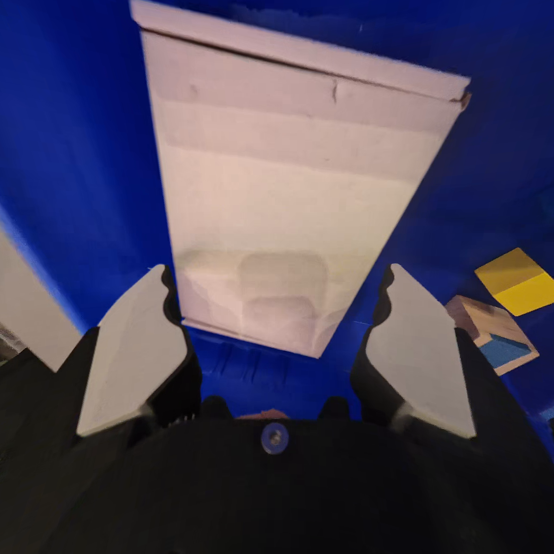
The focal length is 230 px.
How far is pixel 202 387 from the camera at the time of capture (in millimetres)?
165

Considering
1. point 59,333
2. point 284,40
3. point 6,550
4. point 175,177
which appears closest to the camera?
point 6,550

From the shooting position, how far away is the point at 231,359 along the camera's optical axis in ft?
0.590

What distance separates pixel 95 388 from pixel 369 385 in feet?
0.247

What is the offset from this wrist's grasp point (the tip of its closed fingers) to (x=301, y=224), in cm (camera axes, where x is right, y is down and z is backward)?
(1.1, -1.3, 3.7)

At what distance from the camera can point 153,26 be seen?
7.1cm

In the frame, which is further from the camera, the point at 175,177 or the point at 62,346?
the point at 62,346

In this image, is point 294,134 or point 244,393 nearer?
point 294,134

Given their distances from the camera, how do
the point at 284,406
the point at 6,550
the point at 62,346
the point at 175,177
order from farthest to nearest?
1. the point at 62,346
2. the point at 284,406
3. the point at 175,177
4. the point at 6,550

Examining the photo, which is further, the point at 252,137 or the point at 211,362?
the point at 211,362

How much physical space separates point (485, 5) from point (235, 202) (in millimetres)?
122

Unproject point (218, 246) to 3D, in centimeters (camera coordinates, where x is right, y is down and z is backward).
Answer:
(-3.0, -1.6, -12.0)

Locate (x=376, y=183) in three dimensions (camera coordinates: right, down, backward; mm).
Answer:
(38, -36, -89)

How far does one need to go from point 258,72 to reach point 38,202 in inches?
3.47

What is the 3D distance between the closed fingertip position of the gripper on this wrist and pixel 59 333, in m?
0.423

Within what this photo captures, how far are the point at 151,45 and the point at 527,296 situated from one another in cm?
21.2

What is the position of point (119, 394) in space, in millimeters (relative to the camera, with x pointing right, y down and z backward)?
(-41, 31, -61)

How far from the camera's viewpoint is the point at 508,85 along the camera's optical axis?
0.330 ft

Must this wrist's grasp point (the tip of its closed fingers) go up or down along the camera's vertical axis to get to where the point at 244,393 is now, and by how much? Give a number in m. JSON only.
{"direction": "down", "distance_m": 0.093}

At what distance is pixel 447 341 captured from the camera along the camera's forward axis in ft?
0.248

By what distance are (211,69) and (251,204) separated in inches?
1.81

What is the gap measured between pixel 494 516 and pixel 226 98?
0.409 ft

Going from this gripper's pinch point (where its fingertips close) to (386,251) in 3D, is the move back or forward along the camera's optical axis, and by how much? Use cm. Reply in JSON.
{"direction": "forward", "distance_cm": 1.9}

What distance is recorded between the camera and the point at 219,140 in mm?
89

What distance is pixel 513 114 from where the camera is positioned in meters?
0.106

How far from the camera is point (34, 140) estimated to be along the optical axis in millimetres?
76

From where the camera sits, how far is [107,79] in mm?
90
